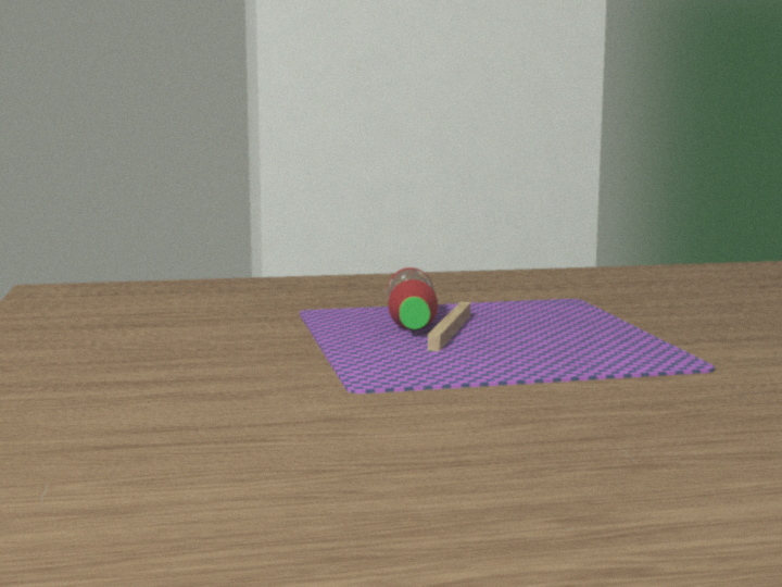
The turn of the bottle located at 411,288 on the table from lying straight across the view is 89 degrees.
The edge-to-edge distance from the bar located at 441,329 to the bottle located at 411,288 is 1.0 cm.
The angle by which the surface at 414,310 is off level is 90 degrees.
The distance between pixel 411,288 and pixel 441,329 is 6.9 cm.
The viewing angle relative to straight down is 79 degrees.
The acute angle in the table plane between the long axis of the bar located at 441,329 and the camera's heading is 15 degrees.
